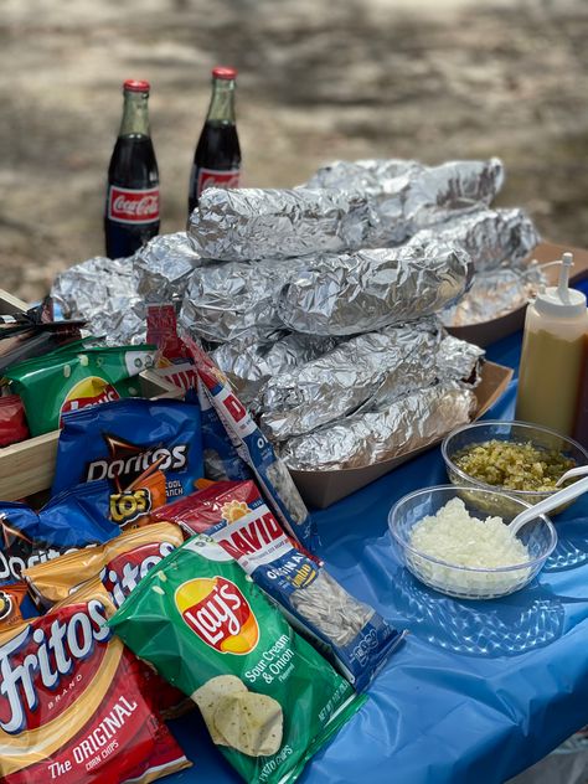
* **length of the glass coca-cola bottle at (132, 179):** 0.2 m.
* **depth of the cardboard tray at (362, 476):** 1.3 m.
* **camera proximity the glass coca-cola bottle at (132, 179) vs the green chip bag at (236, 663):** The green chip bag.
